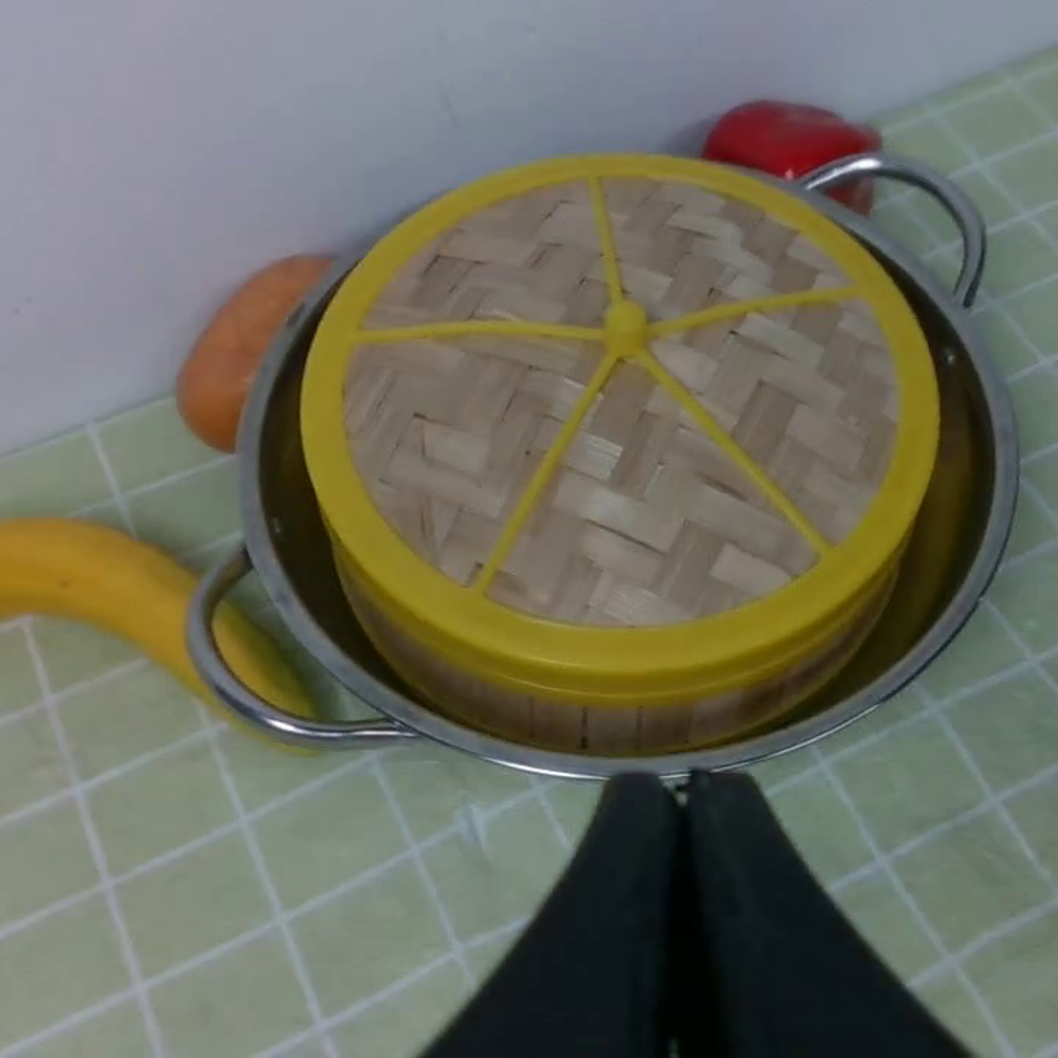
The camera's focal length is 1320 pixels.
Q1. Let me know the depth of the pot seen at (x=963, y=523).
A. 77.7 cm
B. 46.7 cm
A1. B

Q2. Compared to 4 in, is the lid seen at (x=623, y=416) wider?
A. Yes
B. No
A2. A

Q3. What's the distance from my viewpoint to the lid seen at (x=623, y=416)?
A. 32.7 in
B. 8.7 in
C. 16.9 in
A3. C

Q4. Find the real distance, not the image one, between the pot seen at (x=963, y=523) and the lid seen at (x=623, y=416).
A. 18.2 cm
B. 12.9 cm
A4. B

